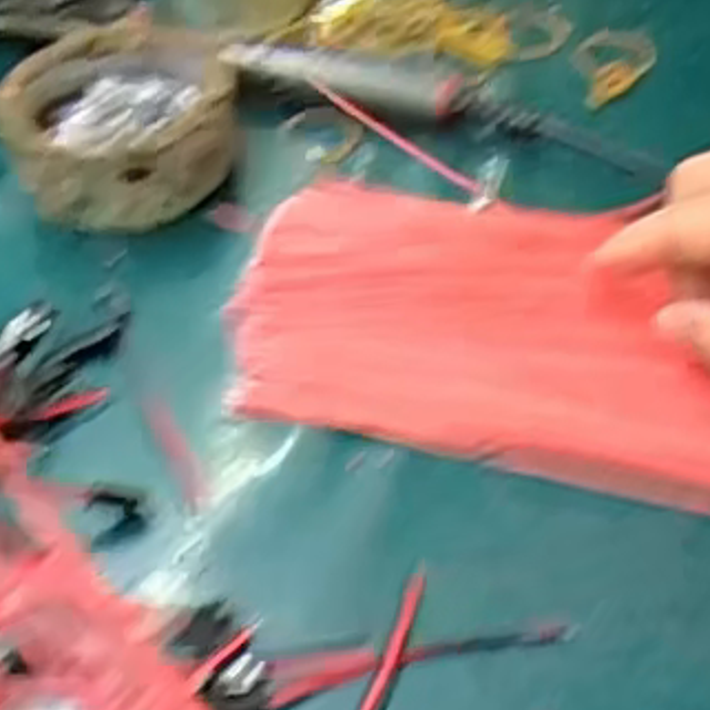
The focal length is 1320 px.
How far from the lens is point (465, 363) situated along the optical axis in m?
0.423

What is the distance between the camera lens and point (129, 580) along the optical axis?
15.17 inches

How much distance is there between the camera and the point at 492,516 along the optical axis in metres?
0.395

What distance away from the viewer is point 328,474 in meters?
0.409

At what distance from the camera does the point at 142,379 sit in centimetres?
43.9

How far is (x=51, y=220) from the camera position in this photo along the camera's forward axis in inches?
19.34

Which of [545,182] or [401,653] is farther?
[545,182]

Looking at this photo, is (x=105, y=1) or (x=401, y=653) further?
(x=105, y=1)

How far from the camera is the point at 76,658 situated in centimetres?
36.2

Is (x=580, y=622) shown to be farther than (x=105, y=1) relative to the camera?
No

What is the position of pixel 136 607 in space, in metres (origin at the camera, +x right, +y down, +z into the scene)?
(-0.061, 0.071, 0.377)

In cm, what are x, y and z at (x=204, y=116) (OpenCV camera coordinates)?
(-5.5, -8.8, 48.2)

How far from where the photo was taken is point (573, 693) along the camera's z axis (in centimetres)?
35.3

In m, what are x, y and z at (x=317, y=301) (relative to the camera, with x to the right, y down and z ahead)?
(-0.012, -0.018, 0.440)

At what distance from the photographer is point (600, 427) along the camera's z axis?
1.330 feet

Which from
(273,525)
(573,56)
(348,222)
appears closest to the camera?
(273,525)

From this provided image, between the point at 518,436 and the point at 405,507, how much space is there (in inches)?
1.70

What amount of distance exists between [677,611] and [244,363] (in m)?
0.157

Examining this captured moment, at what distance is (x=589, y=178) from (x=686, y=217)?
0.445 ft

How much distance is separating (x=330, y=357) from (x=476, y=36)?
0.204 m

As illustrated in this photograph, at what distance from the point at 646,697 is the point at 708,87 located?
293 mm

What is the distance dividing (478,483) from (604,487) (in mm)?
38

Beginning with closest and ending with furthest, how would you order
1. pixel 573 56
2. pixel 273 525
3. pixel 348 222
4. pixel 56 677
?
1. pixel 56 677
2. pixel 273 525
3. pixel 348 222
4. pixel 573 56
